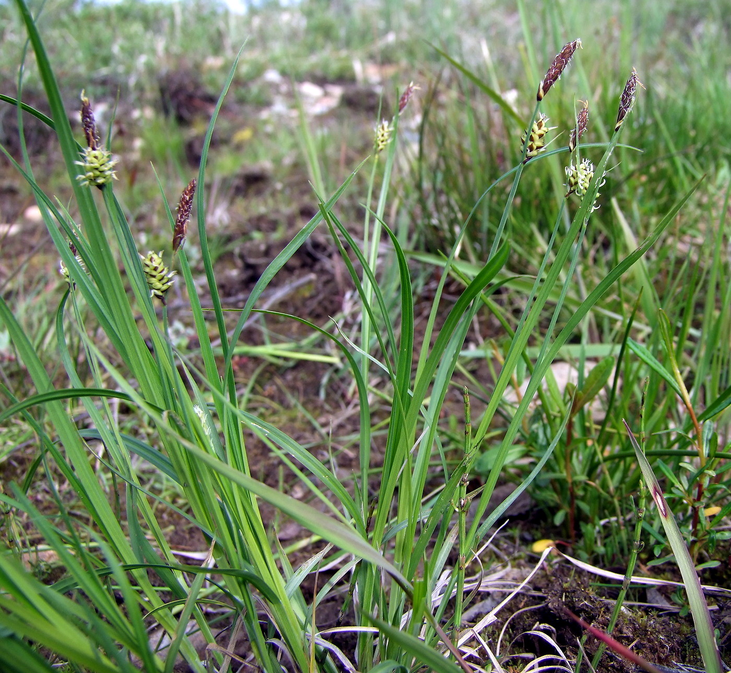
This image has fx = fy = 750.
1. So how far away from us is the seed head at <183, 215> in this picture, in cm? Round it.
16
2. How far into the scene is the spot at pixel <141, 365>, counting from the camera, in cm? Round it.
18
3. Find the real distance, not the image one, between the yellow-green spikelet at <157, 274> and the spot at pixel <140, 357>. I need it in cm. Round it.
2
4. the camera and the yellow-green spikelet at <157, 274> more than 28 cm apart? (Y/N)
N
